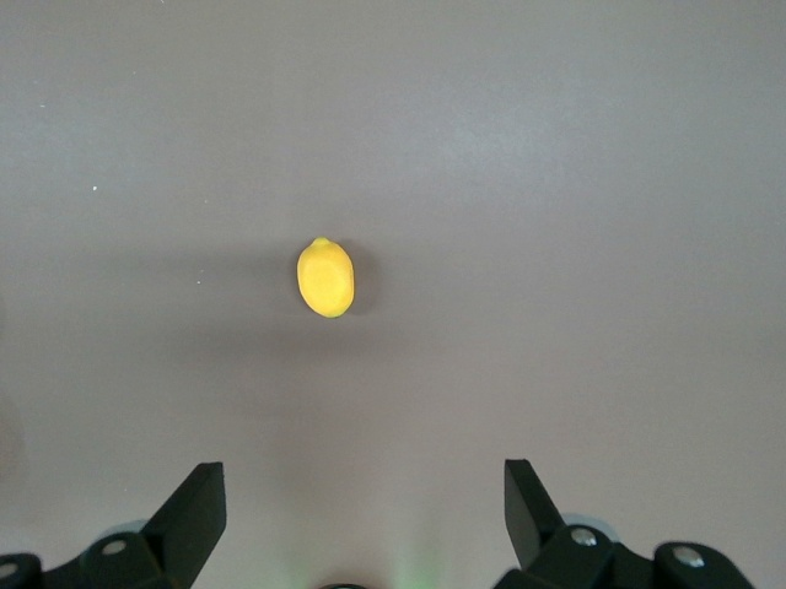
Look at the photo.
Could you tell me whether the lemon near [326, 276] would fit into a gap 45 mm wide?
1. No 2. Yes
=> 1.
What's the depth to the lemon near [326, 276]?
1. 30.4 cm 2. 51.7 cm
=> 2.
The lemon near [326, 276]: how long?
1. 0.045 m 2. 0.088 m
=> 2.
